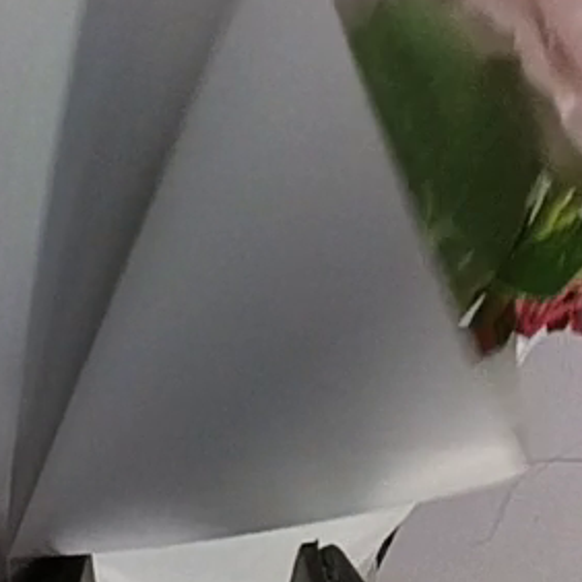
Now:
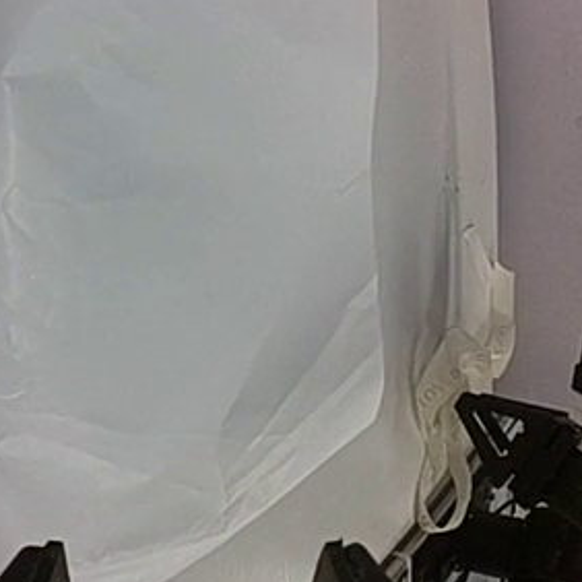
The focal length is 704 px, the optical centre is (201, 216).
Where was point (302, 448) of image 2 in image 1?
out of view
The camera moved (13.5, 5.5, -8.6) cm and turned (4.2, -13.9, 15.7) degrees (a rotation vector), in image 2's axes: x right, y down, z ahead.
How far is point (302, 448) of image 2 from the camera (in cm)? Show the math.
Match in image 1: out of view, so can't triangulate
Estimated depth ≈ 28.2 cm
